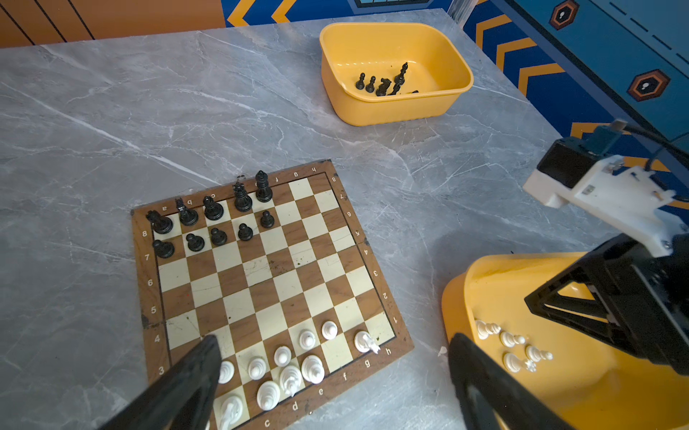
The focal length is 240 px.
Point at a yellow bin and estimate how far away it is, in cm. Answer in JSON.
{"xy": [371, 48], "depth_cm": 44.0}
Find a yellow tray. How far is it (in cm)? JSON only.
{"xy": [604, 388], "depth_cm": 29.0}
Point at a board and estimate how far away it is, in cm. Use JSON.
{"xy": [257, 290], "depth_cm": 25.3}
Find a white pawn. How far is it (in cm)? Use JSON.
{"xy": [534, 353], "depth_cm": 28.2}
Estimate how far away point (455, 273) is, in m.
0.32
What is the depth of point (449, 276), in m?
0.32
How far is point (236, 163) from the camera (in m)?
0.33
